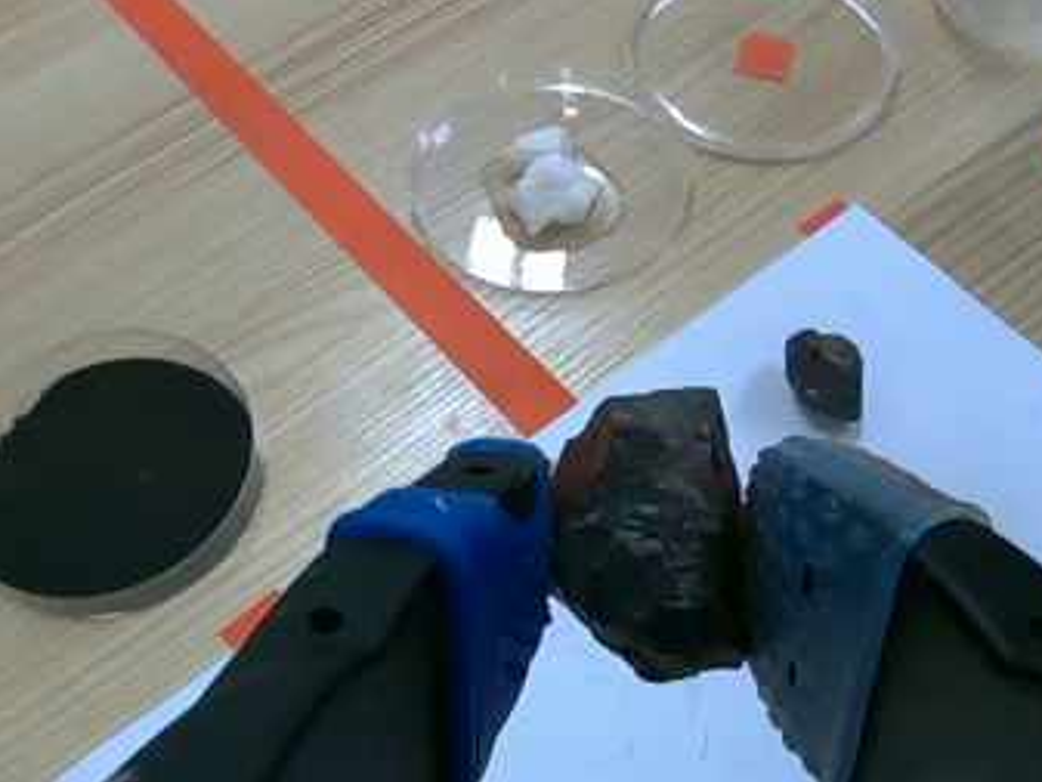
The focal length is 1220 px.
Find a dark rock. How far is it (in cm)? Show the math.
Location: (647, 486)
Edges: (640, 398), (652, 682)
Apparent span = √((652 − 640)² + (682 − 398)²) = 284 px
True span ≈ 3.4 cm
Depth = focal length × true span / apparent span = 1220 × 3.4 / 284 = 14.6 cm
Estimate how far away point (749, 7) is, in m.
0.441
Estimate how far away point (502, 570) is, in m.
0.125
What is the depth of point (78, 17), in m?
0.450
